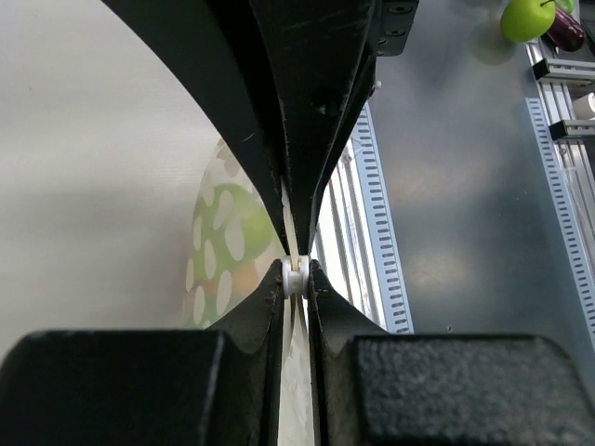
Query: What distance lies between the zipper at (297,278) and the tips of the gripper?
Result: My estimate: 2.0cm.
